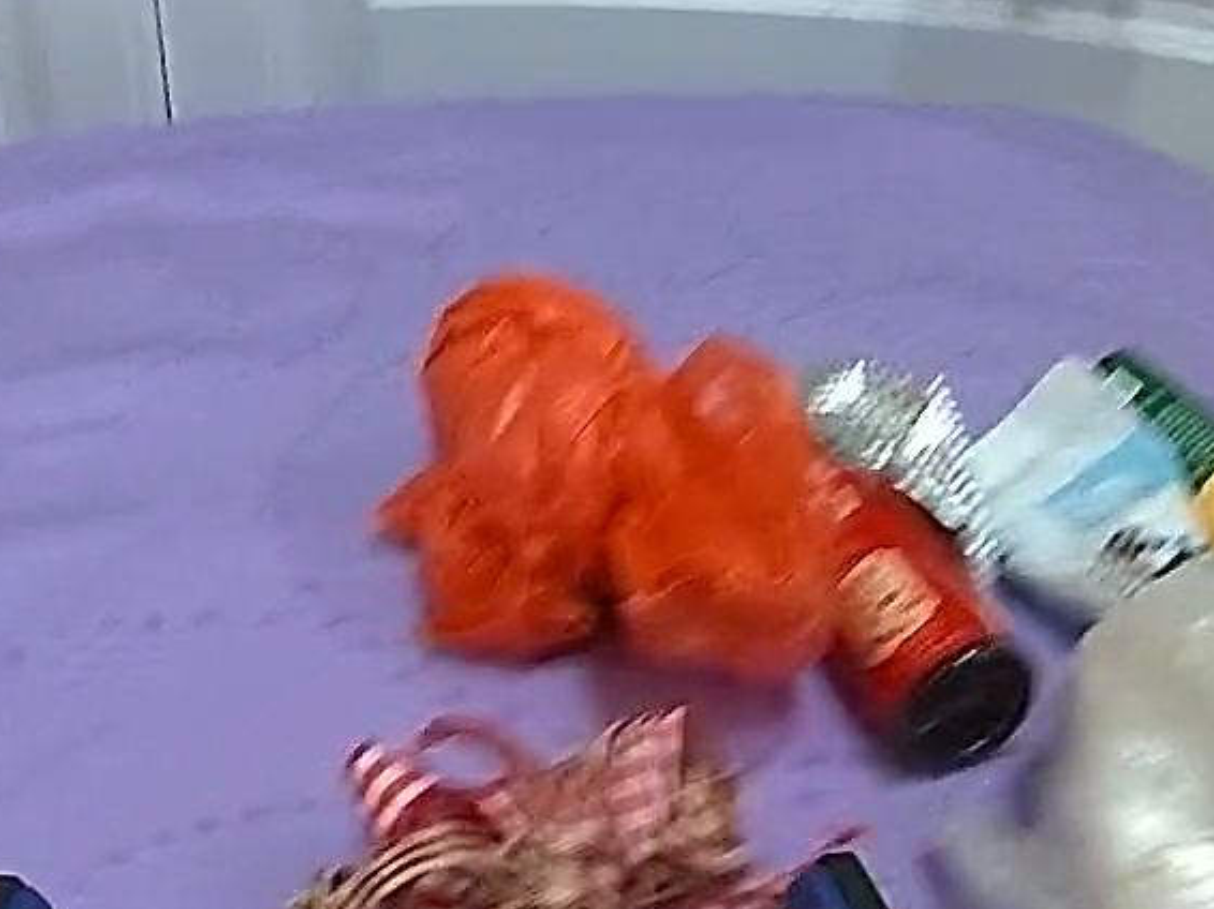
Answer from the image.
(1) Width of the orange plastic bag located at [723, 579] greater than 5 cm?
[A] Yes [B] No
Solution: [B] No
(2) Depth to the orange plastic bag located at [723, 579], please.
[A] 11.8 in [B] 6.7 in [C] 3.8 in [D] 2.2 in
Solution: [B] 6.7 in
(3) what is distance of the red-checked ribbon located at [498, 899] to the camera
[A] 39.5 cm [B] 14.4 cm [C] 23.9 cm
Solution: [B] 14.4 cm
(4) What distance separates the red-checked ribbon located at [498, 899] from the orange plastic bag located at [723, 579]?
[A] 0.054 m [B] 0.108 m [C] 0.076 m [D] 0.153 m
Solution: [A] 0.054 m
